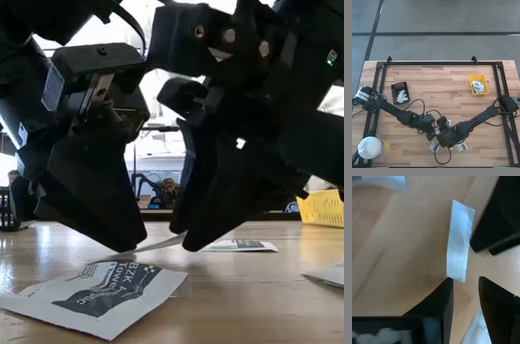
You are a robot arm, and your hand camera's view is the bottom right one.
After going 2 inches forward, am I still short of the narrow pale strip located at column 459, row 241? Reply YES or NO.
Answer:
NO
Using the camera on my hand, how far up or down is the narrow pale strip located at column 459, row 241 from where I point? Answer in a sentence.
Answer:
Shift 1.1 inches up to line up.
